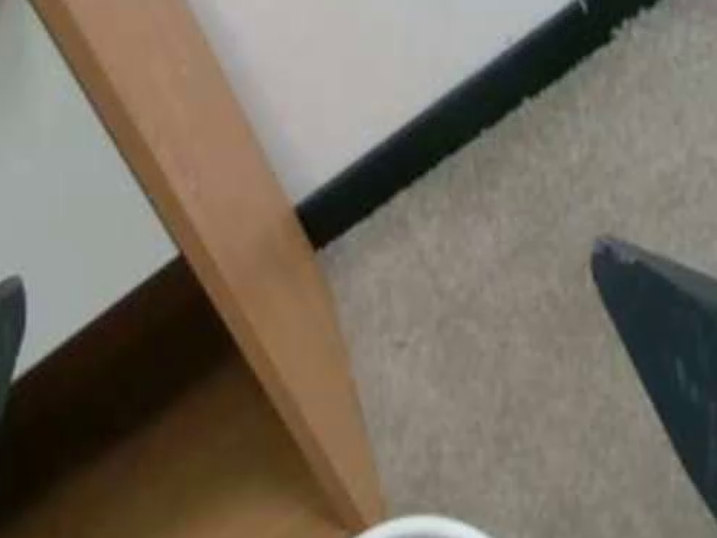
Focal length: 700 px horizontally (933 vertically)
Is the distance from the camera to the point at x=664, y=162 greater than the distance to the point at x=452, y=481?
Yes.

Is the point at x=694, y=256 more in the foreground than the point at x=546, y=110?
Yes.

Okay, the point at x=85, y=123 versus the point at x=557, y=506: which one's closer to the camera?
The point at x=85, y=123.

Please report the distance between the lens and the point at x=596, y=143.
~76.3 centimeters.

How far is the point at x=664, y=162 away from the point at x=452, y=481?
~31.2 centimeters.

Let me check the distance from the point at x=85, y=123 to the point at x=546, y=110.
~59.9 centimeters.

